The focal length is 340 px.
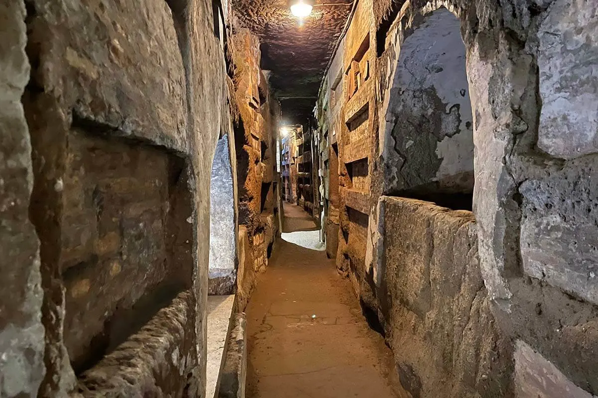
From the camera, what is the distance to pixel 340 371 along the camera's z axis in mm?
2477

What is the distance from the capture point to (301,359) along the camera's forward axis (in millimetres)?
2660

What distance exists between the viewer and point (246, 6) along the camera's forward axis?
3859 millimetres

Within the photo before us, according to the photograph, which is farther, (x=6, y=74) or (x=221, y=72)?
(x=221, y=72)

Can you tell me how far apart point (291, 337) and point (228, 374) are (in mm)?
1225

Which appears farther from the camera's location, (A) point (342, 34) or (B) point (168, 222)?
(A) point (342, 34)

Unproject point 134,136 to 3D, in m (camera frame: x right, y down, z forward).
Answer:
(-0.40, -0.15, 0.81)

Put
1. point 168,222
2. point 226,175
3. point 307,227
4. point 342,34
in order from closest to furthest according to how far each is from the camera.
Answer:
point 168,222, point 226,175, point 342,34, point 307,227

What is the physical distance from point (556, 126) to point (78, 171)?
4.26ft

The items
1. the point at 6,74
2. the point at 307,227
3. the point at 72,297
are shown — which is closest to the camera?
the point at 6,74

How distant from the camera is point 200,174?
1.37m

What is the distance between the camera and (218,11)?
6.97 feet

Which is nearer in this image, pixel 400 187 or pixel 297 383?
pixel 297 383

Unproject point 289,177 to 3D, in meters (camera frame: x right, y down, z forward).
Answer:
(-0.47, -1.11, 17.28)

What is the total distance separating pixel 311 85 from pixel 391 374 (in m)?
5.90

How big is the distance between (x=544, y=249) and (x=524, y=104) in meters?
0.48

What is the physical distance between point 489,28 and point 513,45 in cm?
15

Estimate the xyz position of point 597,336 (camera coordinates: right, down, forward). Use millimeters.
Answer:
(758, 348, 856)

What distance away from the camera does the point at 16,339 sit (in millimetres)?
440

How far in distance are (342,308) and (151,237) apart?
9.38ft

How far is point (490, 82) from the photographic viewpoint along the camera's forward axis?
126 centimetres

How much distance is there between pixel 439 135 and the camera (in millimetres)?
2709

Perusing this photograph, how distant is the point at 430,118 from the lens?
2.71m
